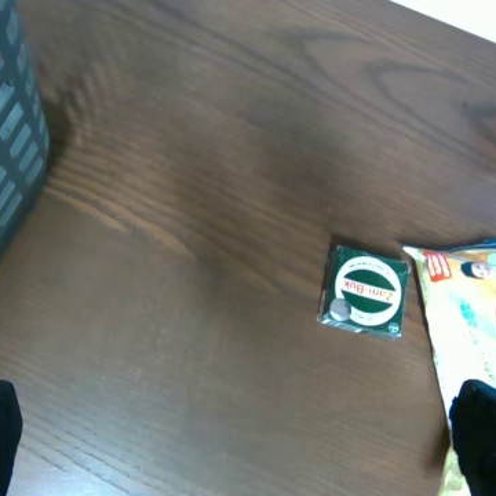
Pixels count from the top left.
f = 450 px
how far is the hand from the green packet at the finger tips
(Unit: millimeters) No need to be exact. Approximately 284 mm
